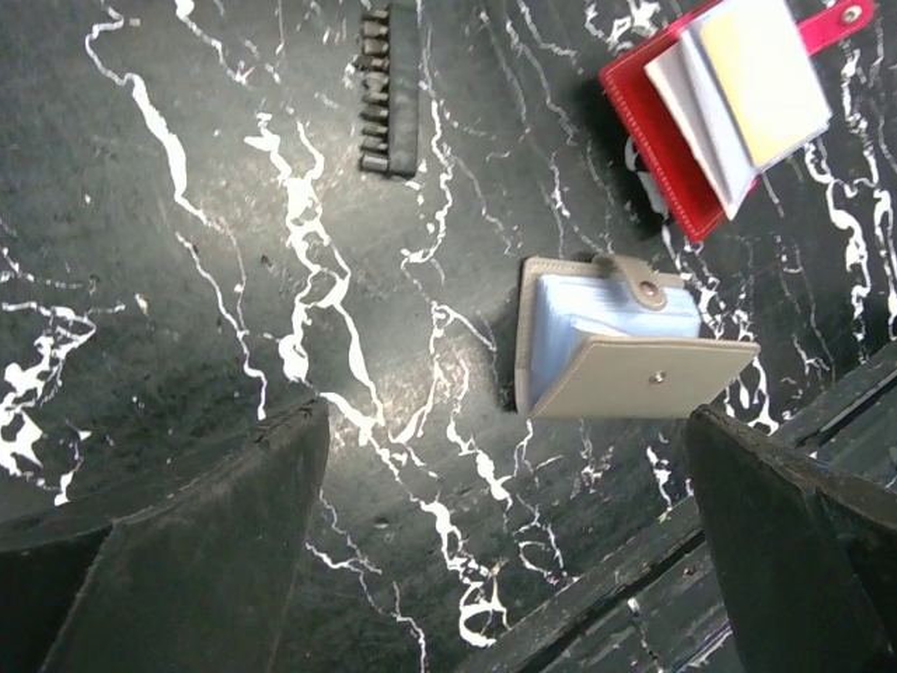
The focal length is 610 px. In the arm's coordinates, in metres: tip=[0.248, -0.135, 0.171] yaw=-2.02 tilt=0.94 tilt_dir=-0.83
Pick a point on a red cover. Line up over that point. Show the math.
Red cover: at (697, 209)
Spot straight below the gripper: (363, 370)
Gap right in the image ≈ 0.171 m
Gap up in the image ≈ 0.083 m
Image right, in the arm's axes = (cos(yaw), sin(yaw)) = (cos(-2.02), sin(-2.02)) = (-0.434, -0.901)
Image up, in the arm's axes = (-sin(yaw), cos(yaw)) = (0.901, -0.434)
Move = gap right × image right + gap up × image up = 0.171 × (-0.434, -0.901) + 0.083 × (0.901, -0.434) = (0.001, -0.190) m
Target = tip + move = (0.248, -0.135) + (0.001, -0.190) = (0.249, -0.325) m
Distance to move = √(0.001² + (-0.190)²) = 0.190 m
Lined up to begin with (within 0.02 m)? 0.190 ≥ 0.02, so no
